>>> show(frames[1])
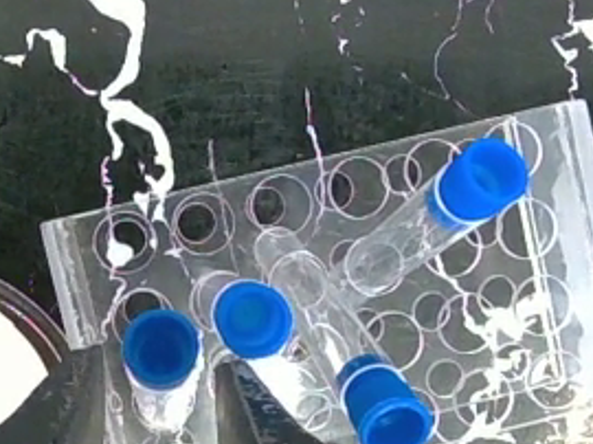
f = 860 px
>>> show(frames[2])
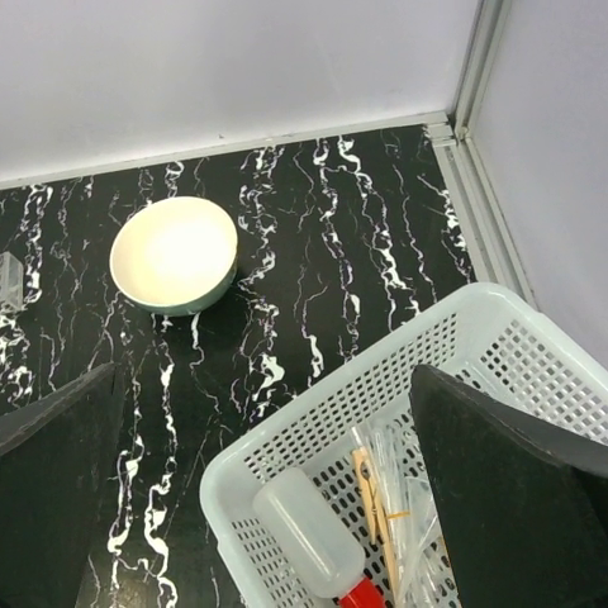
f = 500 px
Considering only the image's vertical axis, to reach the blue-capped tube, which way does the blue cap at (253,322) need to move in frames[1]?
up

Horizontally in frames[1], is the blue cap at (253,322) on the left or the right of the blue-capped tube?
left

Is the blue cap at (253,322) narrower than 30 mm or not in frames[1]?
Yes.

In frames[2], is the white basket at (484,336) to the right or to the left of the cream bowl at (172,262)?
right

